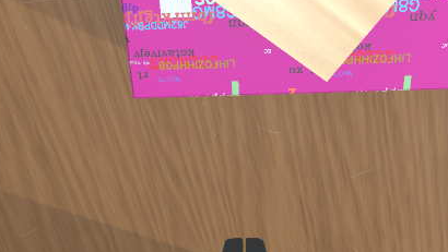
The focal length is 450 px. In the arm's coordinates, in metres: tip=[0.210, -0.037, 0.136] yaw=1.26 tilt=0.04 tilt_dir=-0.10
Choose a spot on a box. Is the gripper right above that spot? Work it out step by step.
Box: pixel (410, 40)
Going straight down, the gripper lands at: (240, 118)
Error right in the picture ≈ 0.062 m
Error up in the picture ≈ 0.052 m
Picture right, in the arm's axes = (cos(yaw), sin(yaw)) = (cos(1.26), sin(1.26)) = (0.306, 0.952)
Picture up, in the arm's axes = (-sin(yaw), cos(yaw)) = (-0.952, 0.306)
Move = error right × picture right + error up × picture up = 0.062 × (0.306, 0.952) + 0.052 × (-0.952, 0.306) = (-0.031, 0.075) m
Target = tip + move = (0.210, -0.037) + (-0.031, 0.075) = (0.179, 0.038) m
Distance to move = √((-0.031)² + 0.075²) = 0.081 m
Lined up (within 0.02 m)? 0.081 ≥ 0.02, so no
